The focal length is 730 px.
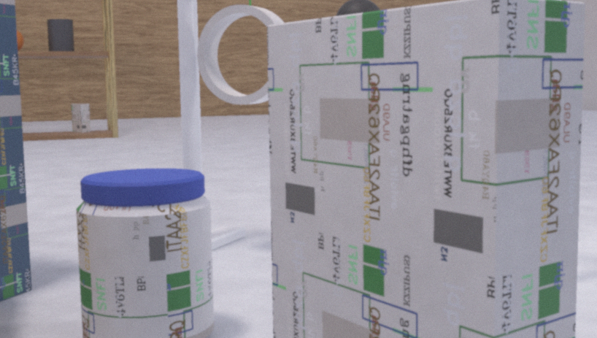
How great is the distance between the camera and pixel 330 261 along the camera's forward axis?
37.0 cm

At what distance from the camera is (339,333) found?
14.50 inches

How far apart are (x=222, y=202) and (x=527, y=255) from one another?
787 mm

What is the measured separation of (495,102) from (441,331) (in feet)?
0.33

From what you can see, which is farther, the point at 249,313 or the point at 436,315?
the point at 249,313

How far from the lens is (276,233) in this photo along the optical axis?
1.339ft

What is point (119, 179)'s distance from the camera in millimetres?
462

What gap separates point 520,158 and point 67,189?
3.413 ft

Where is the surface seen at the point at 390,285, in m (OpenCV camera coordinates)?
(0.042, 0.053, 0.334)

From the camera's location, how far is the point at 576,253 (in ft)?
1.04

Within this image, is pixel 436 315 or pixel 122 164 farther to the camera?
pixel 122 164

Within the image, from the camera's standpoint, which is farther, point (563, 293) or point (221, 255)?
point (221, 255)

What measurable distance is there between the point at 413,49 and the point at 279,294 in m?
0.17

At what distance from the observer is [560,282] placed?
31.1 cm

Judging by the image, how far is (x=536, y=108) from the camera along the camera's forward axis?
29.1 cm

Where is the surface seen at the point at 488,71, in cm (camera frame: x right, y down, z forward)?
(7.3, -3.7, 27.9)

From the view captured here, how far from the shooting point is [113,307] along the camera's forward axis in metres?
0.45
